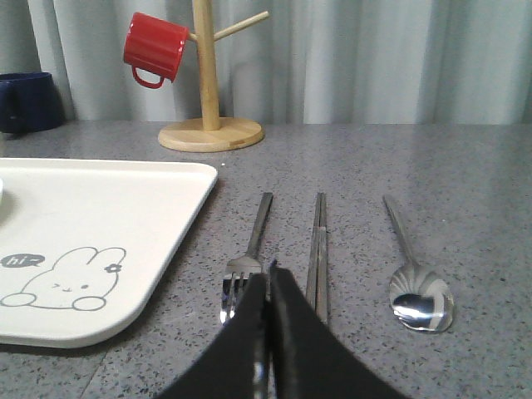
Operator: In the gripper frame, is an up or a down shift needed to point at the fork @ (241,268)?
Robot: down
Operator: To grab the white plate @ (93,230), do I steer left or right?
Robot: left
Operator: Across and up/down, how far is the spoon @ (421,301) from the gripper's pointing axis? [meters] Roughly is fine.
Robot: right: 0.09m and down: 0.08m
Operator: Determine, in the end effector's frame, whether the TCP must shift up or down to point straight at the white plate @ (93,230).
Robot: down
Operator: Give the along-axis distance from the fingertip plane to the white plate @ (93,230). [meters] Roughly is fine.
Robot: about 0.21m
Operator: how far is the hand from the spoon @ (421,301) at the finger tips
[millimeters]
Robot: about 163mm
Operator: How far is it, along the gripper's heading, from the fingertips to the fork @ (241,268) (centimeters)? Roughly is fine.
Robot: about 13cm
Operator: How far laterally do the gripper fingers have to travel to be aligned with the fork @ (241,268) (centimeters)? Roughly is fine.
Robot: left: 2cm
